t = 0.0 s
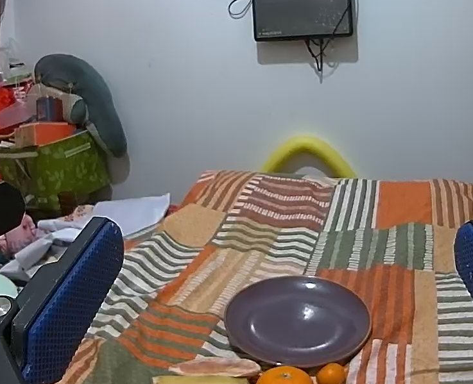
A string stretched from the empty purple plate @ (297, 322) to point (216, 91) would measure 1.32 m.
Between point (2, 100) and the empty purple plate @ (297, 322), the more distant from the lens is point (2, 100).
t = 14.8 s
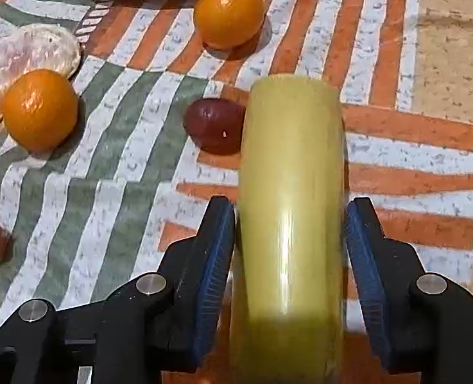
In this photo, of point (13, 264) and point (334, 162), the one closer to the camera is point (334, 162).
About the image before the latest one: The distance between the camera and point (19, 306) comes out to 0.08 m.
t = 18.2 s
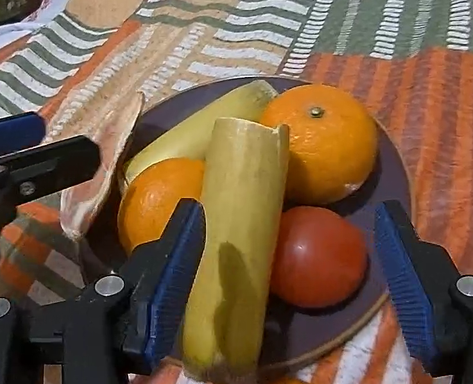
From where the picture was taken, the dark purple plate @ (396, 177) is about 0.21 m away.
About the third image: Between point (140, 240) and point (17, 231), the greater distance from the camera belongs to point (17, 231).
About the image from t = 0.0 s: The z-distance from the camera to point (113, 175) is 2.03 m.
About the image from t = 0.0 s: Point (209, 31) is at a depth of 1.60 m.
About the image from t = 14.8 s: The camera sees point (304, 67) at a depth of 0.17 m.
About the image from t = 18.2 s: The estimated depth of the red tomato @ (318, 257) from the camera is 0.17 m.
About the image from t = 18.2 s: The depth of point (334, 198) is 0.20 m.
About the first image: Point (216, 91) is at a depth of 1.68 m.
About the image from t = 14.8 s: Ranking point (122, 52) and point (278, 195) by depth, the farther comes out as point (122, 52).
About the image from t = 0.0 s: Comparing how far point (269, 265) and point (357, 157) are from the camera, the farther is point (357, 157).
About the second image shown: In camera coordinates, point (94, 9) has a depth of 0.21 m.
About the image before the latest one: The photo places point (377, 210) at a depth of 0.13 m.
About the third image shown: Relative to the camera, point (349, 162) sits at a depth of 0.19 m.
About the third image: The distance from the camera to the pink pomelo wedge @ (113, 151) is 0.22 m.
